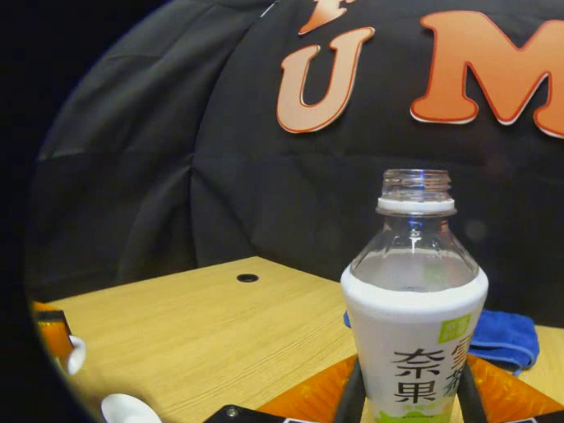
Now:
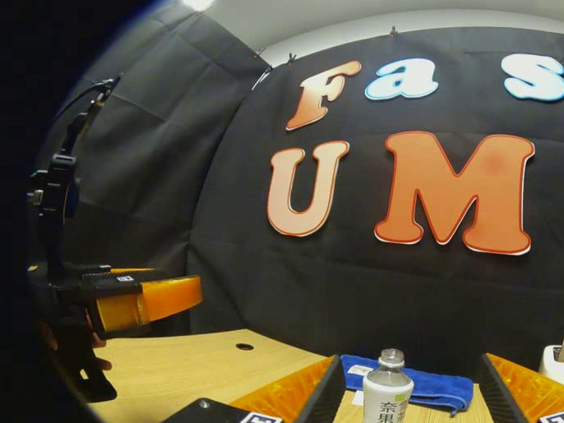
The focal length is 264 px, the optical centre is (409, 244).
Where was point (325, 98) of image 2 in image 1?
[343, 2]
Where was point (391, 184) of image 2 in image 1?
[432, 59]
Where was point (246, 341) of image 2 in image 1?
[250, 271]
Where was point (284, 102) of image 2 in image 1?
[295, 16]
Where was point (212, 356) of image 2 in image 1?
[207, 293]
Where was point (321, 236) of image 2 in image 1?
[339, 127]
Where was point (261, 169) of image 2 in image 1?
[270, 78]
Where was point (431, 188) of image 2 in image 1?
[486, 61]
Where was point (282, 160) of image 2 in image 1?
[293, 60]
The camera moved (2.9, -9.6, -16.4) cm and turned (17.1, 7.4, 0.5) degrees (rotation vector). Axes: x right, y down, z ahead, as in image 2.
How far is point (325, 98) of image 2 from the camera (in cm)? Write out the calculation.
In image 1: (343, 2)
Lens distortion: too large to triangulate
Estimated depth ≈ 81.2 cm
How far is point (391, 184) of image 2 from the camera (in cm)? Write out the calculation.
In image 1: (432, 59)
Lens distortion: too large to triangulate
Estimated depth ≈ 65.4 cm
